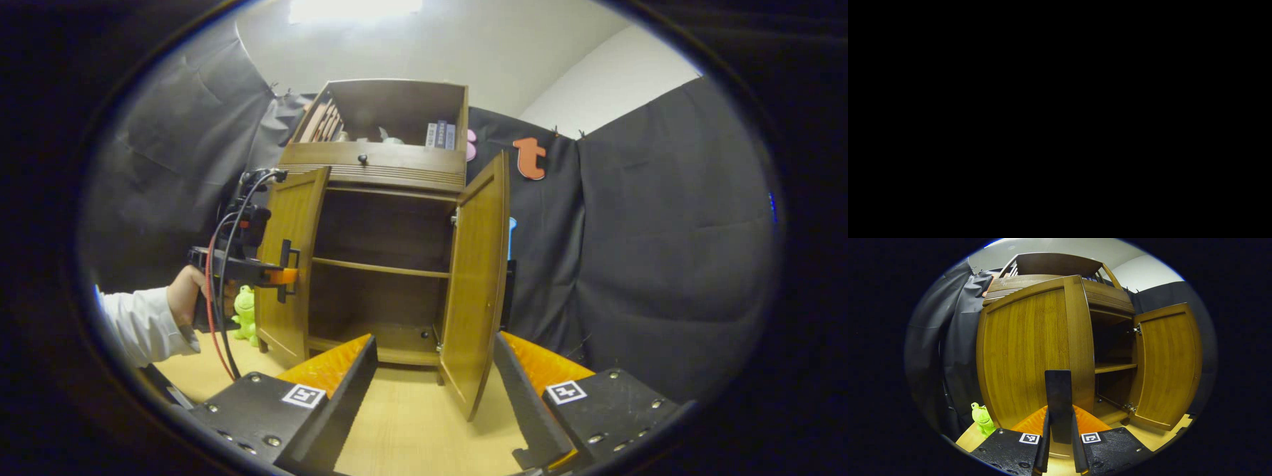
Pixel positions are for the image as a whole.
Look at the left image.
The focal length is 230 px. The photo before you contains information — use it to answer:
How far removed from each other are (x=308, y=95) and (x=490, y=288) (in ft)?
4.33

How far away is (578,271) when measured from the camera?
90.2 centimetres

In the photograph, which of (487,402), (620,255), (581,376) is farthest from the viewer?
(620,255)

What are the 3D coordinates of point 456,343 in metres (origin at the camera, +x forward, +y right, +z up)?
(0.397, 0.062, -0.232)

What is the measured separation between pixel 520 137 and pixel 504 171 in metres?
1.01

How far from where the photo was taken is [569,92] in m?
1.21

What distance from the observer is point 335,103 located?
31.09 inches

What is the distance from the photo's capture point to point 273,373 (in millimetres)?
412

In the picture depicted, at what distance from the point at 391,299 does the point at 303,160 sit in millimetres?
621

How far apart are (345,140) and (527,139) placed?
0.94 m

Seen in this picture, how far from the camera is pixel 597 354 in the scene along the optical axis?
0.65 m

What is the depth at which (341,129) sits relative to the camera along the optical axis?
0.93 meters

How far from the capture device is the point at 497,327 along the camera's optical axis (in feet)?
0.85

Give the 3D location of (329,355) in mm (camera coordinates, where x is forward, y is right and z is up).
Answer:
(113, -59, -81)

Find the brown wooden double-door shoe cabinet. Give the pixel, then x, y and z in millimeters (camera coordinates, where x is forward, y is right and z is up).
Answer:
(386, 259), at (828, -139, -89)

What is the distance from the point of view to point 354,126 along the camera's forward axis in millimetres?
966

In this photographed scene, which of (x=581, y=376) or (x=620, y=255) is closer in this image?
(x=581, y=376)

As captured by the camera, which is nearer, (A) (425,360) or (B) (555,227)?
(A) (425,360)
